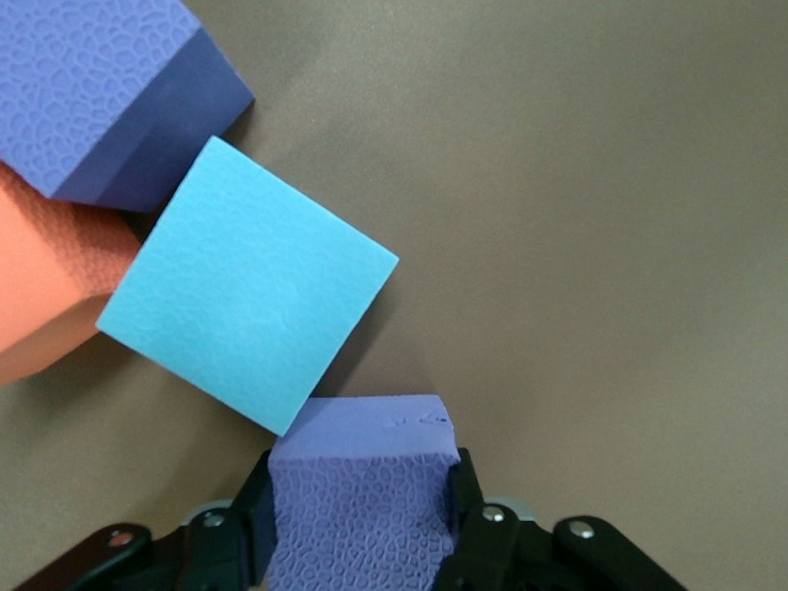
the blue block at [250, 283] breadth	5.7 cm
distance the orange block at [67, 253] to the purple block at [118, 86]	4.8 cm
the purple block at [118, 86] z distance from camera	12.0 cm
